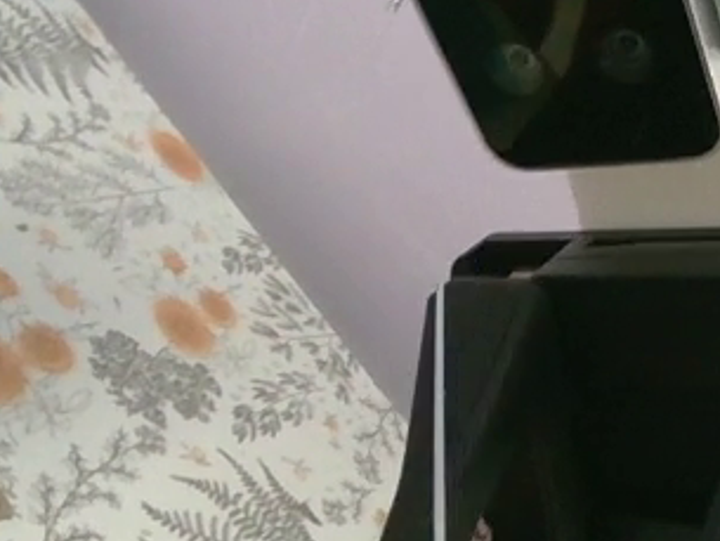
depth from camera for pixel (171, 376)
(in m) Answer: roughly 0.541 m
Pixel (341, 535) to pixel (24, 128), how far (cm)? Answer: roughly 29.2 cm
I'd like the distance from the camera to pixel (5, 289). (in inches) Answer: roughly 19.5 in
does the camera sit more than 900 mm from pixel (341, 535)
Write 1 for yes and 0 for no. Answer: 0
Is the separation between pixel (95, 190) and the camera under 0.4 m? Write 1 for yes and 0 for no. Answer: 0
